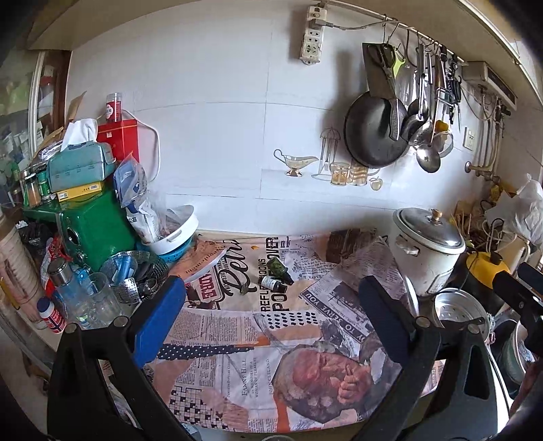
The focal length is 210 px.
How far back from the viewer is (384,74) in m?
0.385

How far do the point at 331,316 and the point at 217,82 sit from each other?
677mm

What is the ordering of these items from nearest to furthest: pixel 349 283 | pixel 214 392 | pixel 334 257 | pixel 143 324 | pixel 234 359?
pixel 143 324 → pixel 214 392 → pixel 234 359 → pixel 349 283 → pixel 334 257

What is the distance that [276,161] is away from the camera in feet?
1.919

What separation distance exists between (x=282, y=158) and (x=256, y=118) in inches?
5.41

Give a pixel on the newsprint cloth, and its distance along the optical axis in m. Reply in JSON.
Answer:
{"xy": [271, 339], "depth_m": 0.389}

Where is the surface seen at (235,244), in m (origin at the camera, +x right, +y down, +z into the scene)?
(-0.121, 0.083, 0.683)

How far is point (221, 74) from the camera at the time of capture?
1.523 feet

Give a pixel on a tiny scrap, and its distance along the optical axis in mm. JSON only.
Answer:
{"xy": [243, 289], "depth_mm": 515}

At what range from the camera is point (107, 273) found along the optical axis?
15.30 inches

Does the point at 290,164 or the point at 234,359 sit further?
the point at 290,164

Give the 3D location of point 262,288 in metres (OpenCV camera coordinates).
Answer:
(-0.025, 0.179, 0.525)

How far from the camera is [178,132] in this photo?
0.534 metres

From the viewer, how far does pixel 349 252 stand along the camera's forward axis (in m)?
0.668

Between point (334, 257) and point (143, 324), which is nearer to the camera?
point (143, 324)

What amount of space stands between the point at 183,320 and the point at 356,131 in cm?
62.4

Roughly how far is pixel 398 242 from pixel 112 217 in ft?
2.435

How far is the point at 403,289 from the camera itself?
43.2cm

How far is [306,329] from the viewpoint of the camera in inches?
16.33
